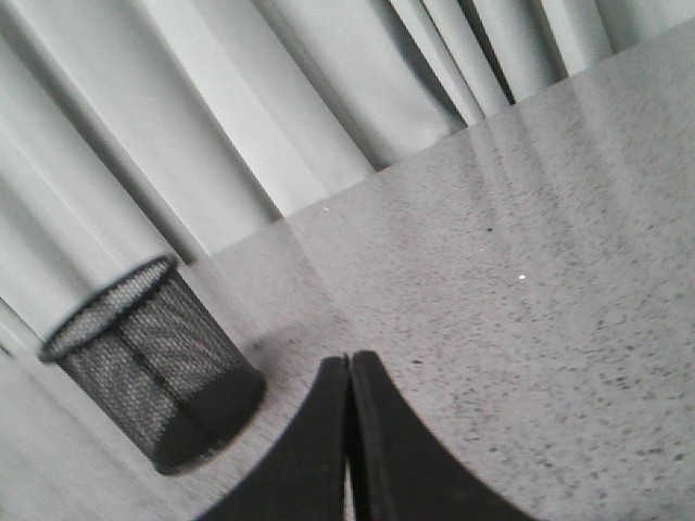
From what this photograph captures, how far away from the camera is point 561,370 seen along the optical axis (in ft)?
0.717

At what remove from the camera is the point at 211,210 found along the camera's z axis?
67.6 cm

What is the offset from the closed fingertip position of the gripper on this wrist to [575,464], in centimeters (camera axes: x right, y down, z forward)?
(7.5, 4.1, 6.4)

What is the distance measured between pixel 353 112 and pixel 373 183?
0.111 metres

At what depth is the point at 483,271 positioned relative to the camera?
0.312m

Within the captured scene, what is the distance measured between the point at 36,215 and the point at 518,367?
0.721m

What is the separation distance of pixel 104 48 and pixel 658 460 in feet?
2.107

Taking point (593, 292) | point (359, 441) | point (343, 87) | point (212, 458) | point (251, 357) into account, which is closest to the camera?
point (359, 441)

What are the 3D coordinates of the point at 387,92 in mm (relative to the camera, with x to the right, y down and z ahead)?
(41, -180, 615)

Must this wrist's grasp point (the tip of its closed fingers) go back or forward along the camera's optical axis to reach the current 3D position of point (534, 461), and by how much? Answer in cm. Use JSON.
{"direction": "forward", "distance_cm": 7.3}

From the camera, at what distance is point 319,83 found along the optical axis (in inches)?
24.22

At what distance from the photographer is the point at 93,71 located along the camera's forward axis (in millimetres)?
606

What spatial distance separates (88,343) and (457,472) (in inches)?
9.53

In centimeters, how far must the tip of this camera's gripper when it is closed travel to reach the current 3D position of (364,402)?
2.8

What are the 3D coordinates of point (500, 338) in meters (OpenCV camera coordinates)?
(0.071, 0.043, 0.255)

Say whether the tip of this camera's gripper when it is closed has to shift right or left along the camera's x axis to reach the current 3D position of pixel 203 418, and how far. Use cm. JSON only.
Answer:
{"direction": "left", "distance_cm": 8.3}

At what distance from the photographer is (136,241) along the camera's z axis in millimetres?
702

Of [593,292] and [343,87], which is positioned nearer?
[593,292]

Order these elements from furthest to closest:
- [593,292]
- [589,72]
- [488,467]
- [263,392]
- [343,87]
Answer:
[343,87] → [589,72] → [263,392] → [593,292] → [488,467]

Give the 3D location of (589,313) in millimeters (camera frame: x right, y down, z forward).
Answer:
(106, 29, 238)

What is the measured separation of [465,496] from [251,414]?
0.268 metres

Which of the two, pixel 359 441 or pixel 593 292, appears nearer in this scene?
pixel 359 441

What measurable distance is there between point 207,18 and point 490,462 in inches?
20.57

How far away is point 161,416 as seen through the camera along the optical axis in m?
0.288

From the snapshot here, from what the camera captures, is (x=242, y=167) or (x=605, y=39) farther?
(x=242, y=167)

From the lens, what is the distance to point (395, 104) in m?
0.620

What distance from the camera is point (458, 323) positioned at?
282 mm
